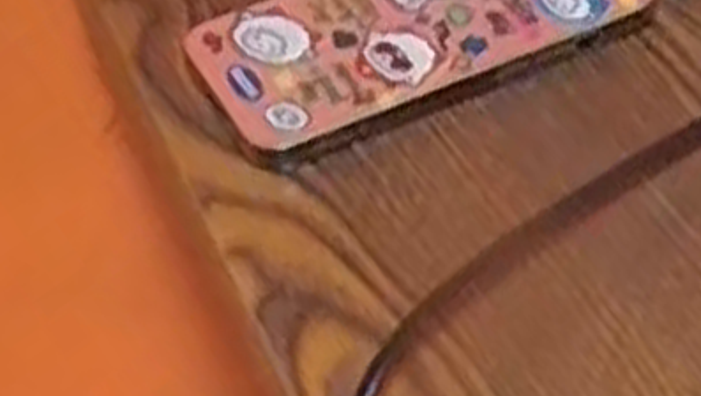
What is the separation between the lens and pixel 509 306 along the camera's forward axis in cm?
36.1

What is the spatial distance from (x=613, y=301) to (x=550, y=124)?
62mm

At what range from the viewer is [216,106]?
411mm

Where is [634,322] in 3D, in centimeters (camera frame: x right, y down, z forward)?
(7.3, 3.2, 35.8)

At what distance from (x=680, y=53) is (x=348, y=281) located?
12.5cm

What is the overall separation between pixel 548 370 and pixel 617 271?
0.039 meters

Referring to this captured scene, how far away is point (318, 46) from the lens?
421 millimetres

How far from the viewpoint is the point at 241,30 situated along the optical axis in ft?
1.405

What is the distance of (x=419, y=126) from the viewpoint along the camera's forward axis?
40.8 cm

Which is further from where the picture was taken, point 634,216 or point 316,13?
point 316,13

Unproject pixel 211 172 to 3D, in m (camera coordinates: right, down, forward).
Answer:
(-0.039, -0.007, 0.398)

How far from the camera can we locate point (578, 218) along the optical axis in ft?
1.249

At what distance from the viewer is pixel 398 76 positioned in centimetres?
41.4

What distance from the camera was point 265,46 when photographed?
1.391 ft

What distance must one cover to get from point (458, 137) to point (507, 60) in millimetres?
31

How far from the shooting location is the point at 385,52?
0.418 meters

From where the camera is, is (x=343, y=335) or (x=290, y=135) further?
(x=290, y=135)

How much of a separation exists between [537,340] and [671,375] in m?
0.035

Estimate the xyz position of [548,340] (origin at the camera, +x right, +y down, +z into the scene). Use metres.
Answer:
(0.050, 0.036, 0.355)
